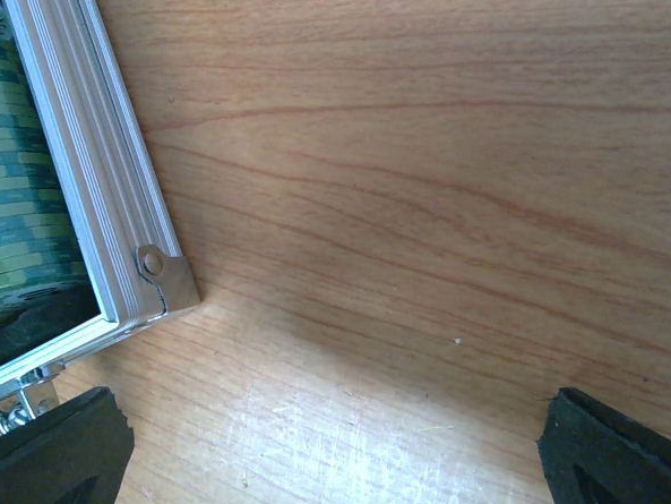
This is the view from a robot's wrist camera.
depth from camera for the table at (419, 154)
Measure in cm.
10.7 cm
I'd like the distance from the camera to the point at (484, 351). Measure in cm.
10.3 cm
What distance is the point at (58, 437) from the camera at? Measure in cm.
7.1 cm
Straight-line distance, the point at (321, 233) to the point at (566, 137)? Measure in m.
0.061 m
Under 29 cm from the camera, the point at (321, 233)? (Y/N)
Y
